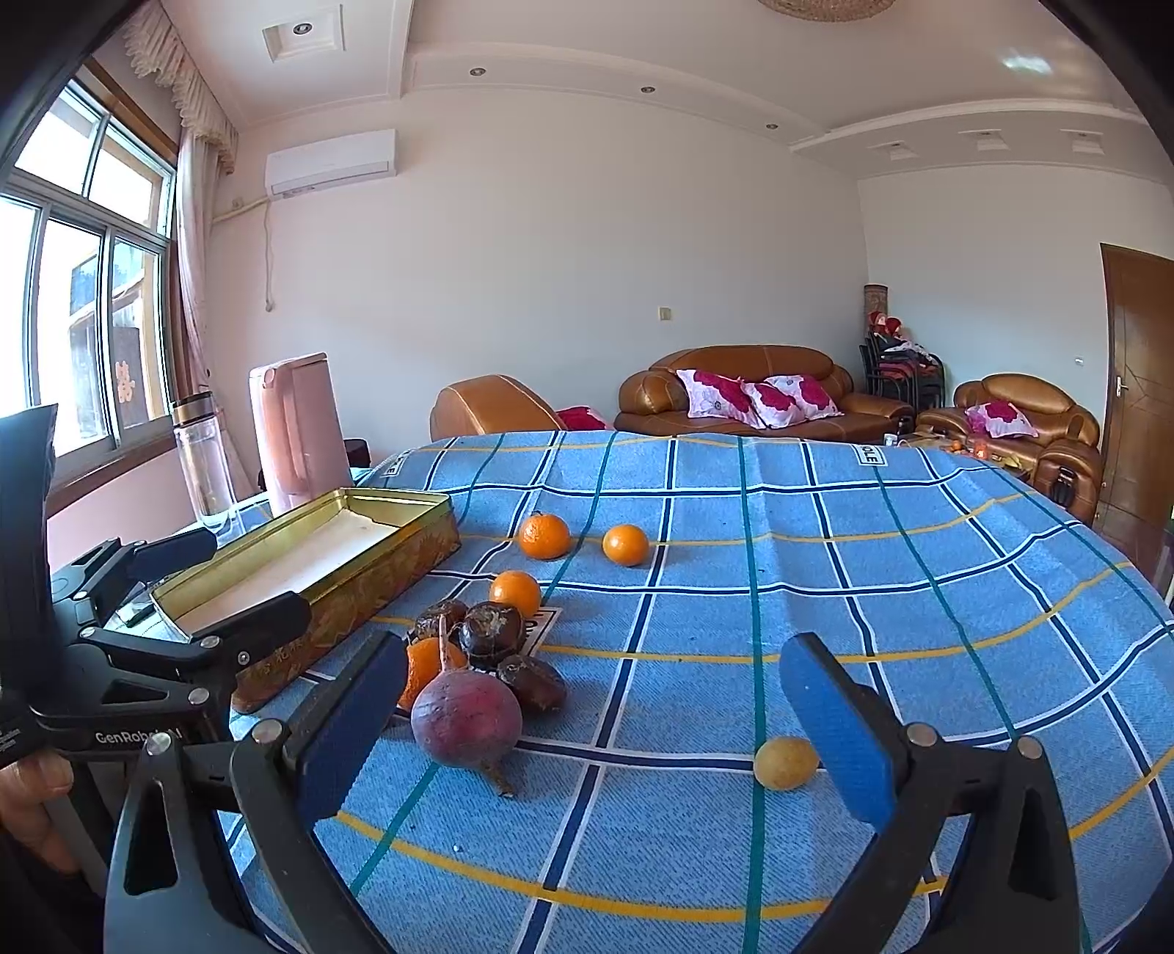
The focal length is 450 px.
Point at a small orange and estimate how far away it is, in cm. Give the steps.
Position in the image: (511, 588)
Opposite edges: (494, 579), (540, 604)
Apparent span = sqrt((540 - 494)^2 + (604 - 579)^2) = 52 px
Physical span ≈ 3.7 cm
Depth = focal length * physical span / apparent span = 450 * 3.7 / 52 = 32.0 cm
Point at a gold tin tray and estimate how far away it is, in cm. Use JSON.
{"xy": [368, 581], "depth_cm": 32.1}
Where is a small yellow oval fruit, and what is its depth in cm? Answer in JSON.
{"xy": [784, 763], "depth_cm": 15.7}
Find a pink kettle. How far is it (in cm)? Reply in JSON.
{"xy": [295, 415], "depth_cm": 48.3}
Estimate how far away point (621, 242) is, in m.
2.615
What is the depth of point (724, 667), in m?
0.246
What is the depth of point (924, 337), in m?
3.127
